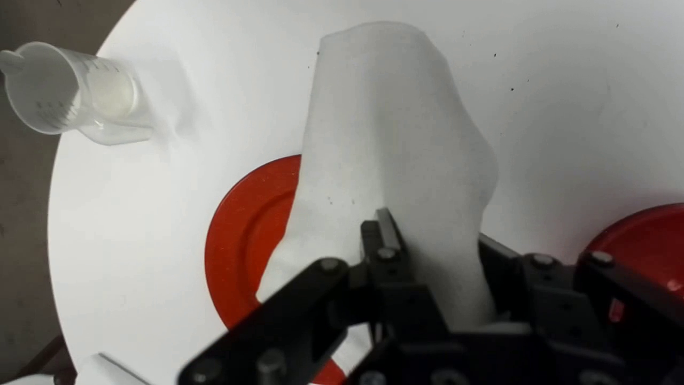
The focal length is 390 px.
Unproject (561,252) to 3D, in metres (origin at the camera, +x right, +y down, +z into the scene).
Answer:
(0.220, 0.060, 0.395)

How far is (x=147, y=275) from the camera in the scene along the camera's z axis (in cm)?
50.4

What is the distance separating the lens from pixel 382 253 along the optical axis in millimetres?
123

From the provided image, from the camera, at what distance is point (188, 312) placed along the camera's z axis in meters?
0.506

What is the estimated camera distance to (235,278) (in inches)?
17.71

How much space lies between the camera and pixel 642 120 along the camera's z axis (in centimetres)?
35.2

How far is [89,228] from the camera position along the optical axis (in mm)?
503

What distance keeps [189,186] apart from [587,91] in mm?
420

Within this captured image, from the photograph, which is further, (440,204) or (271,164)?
(271,164)

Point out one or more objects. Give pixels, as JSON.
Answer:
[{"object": "cloth", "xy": [395, 118]}]

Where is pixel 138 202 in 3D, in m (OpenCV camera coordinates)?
(-0.249, 0.011, 0.477)

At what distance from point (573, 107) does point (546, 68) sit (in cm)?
4.3

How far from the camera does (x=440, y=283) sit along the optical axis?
13.1 centimetres

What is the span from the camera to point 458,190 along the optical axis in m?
0.145

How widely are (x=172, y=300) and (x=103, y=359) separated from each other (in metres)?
0.153

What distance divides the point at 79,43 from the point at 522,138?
5.188 ft

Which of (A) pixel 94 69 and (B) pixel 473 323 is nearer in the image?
(B) pixel 473 323

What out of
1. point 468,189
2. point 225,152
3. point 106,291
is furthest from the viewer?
point 106,291
